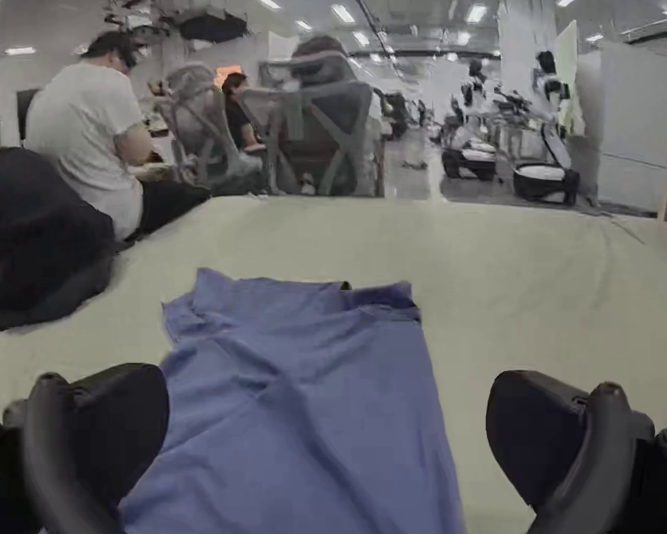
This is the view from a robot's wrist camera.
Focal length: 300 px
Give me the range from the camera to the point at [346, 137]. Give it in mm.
It's 1043 mm away.
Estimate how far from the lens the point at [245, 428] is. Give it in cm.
Its depth is about 28.7 cm.
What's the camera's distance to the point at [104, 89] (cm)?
Roughly 62.3 cm.
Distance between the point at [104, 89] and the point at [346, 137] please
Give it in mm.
About 871 mm apart.
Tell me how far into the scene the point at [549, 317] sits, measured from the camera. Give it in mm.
Looks like 417 mm.
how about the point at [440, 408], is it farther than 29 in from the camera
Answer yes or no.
No
